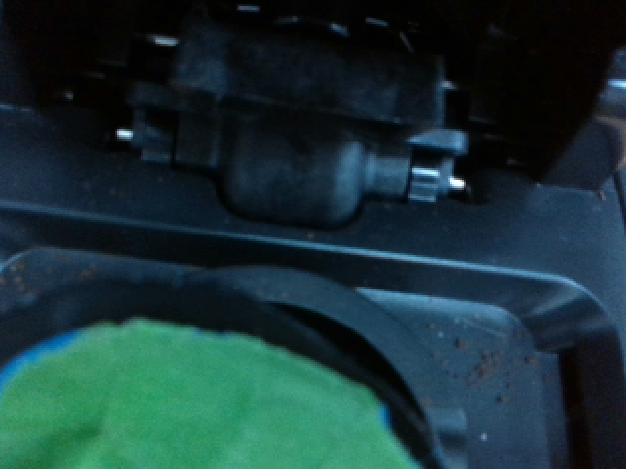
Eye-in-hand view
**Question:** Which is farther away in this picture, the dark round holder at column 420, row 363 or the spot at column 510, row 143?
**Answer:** The spot at column 510, row 143

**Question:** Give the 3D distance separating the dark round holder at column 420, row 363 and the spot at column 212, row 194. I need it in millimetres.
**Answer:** 40 mm

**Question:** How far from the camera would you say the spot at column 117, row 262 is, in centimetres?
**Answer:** 9.7 cm

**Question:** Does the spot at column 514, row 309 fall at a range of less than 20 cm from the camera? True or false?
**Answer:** True

